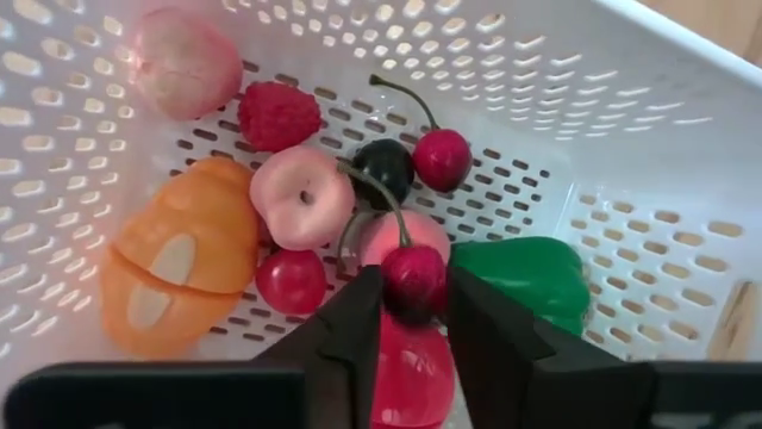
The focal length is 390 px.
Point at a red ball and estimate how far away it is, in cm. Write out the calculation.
Position in the image: (292, 280)
Edge pixels: (255, 279), (326, 284)
Apparent span = √((326 - 255)² + (284 - 279)²) = 71 px
Real span ≈ 2.4 cm
Distance = focal length · real span / apparent span = 390 · 2.4 / 71 = 13.2 cm
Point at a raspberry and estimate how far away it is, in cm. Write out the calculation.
Position in the image: (276, 113)
Edge pixels: (238, 116), (320, 116)
Apparent span = 320 - 238 = 82 px
Real span ≈ 2.7 cm
Distance = focal length · real span / apparent span = 390 · 2.7 / 82 = 12.8 cm
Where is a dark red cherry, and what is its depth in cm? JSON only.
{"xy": [413, 277], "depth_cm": 10.1}
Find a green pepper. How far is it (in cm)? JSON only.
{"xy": [524, 274], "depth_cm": 13.3}
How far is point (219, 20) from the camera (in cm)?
12.8
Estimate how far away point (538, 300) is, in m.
0.132
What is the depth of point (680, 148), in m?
0.115
